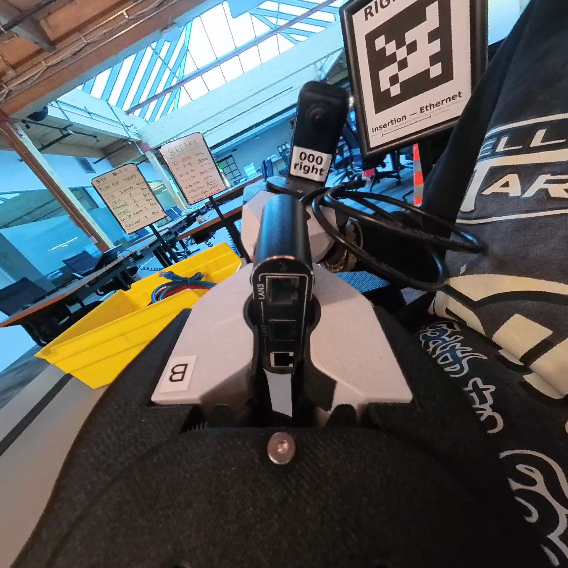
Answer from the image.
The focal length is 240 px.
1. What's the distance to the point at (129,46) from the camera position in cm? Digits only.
309
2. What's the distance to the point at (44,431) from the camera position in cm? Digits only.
37
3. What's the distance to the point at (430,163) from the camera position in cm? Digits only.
59
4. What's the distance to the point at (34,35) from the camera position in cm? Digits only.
274
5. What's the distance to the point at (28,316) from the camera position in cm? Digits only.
193
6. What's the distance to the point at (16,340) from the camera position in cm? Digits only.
400
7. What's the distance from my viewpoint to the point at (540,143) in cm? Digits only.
14
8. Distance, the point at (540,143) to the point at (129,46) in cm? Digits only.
473
